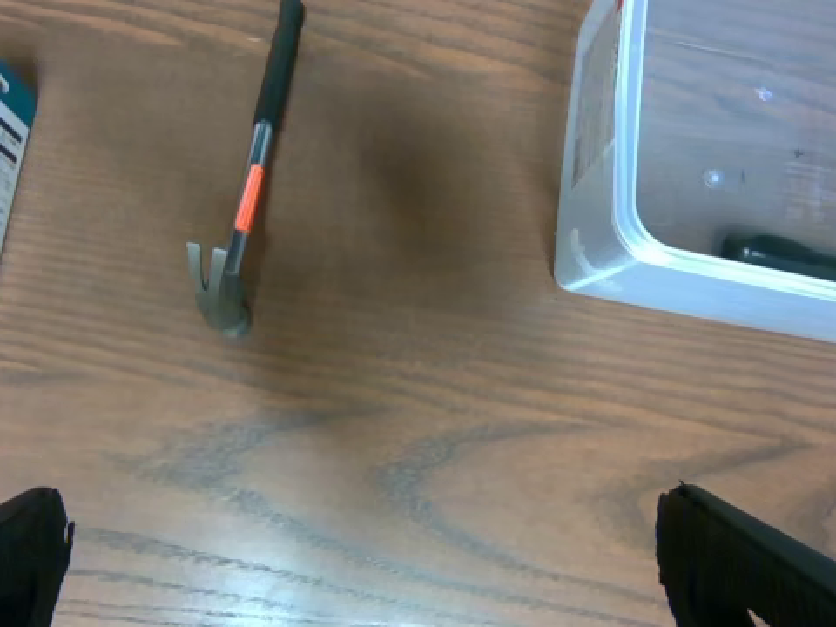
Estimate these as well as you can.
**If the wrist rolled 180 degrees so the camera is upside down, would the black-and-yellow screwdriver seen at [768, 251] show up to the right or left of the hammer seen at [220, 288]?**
Left.

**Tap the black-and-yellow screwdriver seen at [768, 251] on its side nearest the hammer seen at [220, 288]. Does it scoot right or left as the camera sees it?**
Right.

